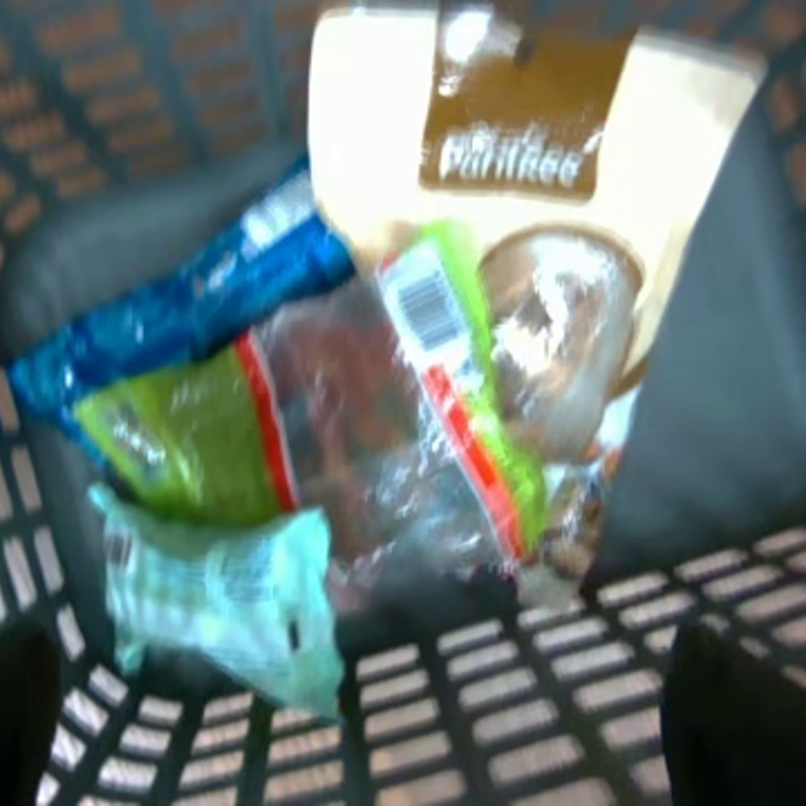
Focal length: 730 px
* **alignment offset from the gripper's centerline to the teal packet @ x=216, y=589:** left 4.7 cm, down 9.8 cm
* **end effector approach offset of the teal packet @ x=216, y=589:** 13.0 cm
